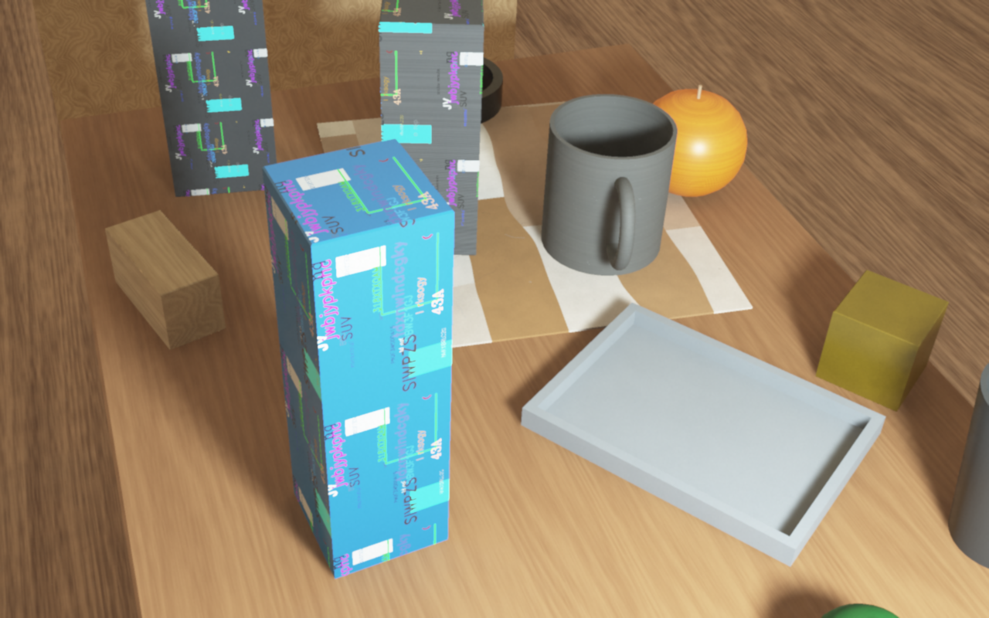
Find the real distance, not the image one, between the tray at (x=707, y=429) and the mug at (x=606, y=183). Roughly is fine. Use a full sentence. The estimated distance from the mug at (x=606, y=183) to the tray at (x=707, y=429) is 179 millimeters.
Find the real distance, not the image one, between the point at (x=448, y=396) and the box at (x=365, y=348). Roughly is fine. Use a full sentence. The estimated distance from the box at (x=365, y=348) to the point at (x=448, y=396) is 62 millimeters.
Find the real distance, not the image one, between the point at (x=462, y=254) and the point at (x=127, y=292). Roughly is fine. Use a full sentence. The estimated distance from the point at (x=127, y=292) to the point at (x=462, y=254) is 229 millimeters.
